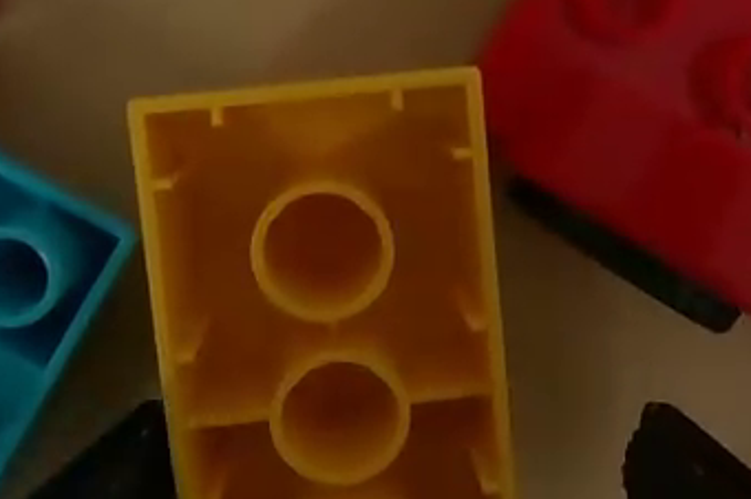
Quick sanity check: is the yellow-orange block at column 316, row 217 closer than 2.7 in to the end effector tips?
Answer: Yes.
